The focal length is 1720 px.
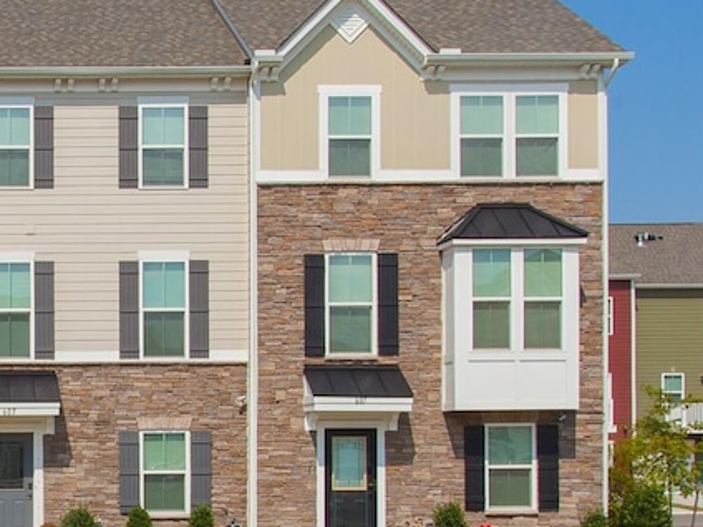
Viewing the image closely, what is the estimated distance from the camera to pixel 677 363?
63.6m

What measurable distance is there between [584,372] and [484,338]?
7.20 feet

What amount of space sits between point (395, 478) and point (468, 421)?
5.72 ft

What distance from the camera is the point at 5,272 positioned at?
3294cm

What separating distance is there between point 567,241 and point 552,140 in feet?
7.34

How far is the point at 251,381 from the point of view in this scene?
32712 millimetres

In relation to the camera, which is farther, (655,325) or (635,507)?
(655,325)

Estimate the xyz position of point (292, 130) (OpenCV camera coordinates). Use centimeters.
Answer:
(-112, -254, 3277)

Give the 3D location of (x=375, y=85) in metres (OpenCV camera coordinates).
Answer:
(0.46, -3.41, 32.83)

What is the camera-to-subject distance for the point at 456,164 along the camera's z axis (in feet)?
108

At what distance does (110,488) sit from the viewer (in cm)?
3267

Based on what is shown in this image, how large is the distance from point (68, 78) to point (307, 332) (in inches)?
261

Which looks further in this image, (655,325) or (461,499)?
(655,325)

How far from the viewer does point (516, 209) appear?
3258 cm

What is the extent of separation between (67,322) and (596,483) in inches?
415

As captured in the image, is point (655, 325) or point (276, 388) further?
point (655, 325)

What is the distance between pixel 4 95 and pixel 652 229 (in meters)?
39.7

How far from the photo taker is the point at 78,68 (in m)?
32.8

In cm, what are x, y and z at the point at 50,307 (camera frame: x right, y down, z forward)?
(-571, 83, 3288)

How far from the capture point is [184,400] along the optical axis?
32.9 metres

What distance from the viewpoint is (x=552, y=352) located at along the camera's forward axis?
32.1m
